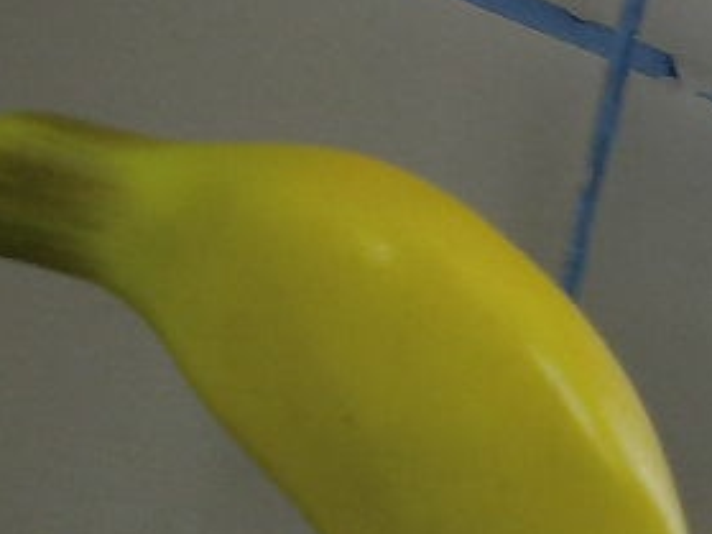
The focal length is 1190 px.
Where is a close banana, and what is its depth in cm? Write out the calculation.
Pixel: (422, 392)
Endpoints: (278, 484), (515, 248)
Size in the image = √((515 - 278)² + (484 - 248)²) = 334 px
Real size ≈ 3.6 cm
Distance = focal length × real size / size in the image = 1190 × 3.6 / 334 = 12.8 cm
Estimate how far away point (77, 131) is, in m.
0.149
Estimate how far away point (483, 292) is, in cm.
12.9
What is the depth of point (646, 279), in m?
0.339
